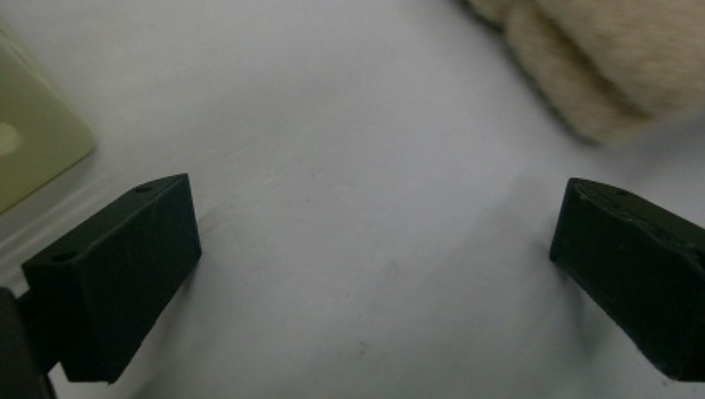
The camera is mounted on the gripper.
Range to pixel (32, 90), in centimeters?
8.3 centimeters.
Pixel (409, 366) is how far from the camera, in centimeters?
8.6 centimeters.
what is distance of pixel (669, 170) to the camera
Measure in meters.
0.109 meters.
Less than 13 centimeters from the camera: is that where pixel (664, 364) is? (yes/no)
Yes.
